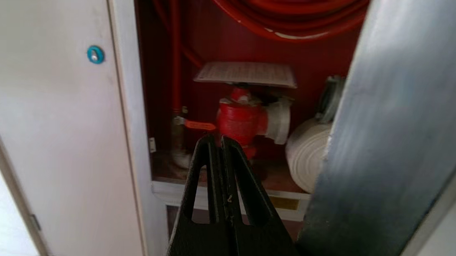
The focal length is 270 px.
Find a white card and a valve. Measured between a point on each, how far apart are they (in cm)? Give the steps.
White card: at (245, 74), depth ≈ 56.5 cm
Valve: at (240, 121), depth ≈ 60.9 cm
Gap across the image ≈ 9.3 cm
Depth gap = 60.9 − 56.5 = 4.4 cm
Straight-line distance = √(gap across the image² + depth gap²) = √(9.3² + 4.4²) = 10.3 cm
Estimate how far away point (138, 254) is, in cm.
123.6
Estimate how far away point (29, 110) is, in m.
0.908
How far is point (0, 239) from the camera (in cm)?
131.5
